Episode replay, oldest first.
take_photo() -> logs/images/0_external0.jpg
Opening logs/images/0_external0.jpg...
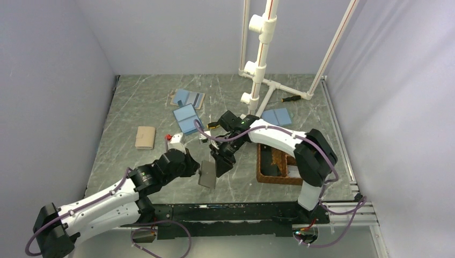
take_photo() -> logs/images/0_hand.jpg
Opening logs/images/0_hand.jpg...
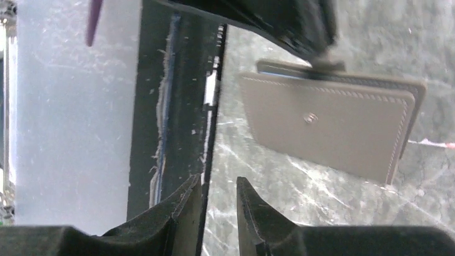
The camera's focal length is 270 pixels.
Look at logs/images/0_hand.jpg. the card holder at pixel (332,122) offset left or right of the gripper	right: 7.7 centimeters
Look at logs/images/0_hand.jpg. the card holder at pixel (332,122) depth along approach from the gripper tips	5.0 centimeters
